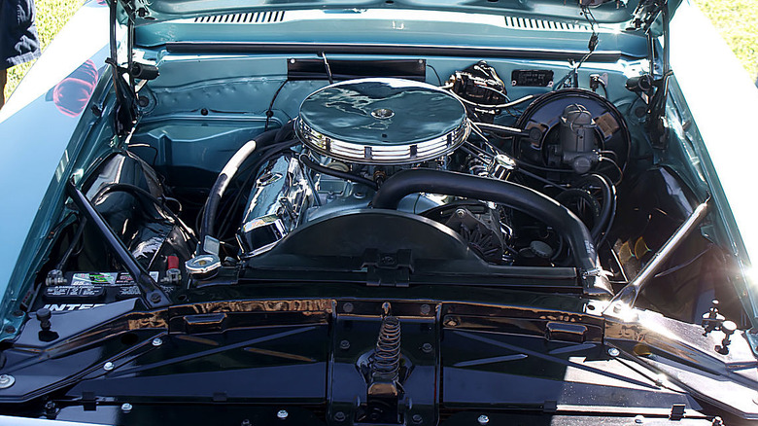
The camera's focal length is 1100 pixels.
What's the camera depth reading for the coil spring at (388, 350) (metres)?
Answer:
The distance between the camera and the coil spring at (388, 350) comes out to 1.87 metres.
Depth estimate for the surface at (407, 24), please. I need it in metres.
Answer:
Relative to the camera, the surface at (407, 24) sits at a depth of 2.85 metres.
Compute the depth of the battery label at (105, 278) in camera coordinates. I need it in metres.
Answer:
Along the camera's viewing axis, the battery label at (105, 278) is 2.13 metres out.
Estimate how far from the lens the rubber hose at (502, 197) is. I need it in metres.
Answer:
The image puts the rubber hose at (502, 197) at a depth of 2.13 metres.
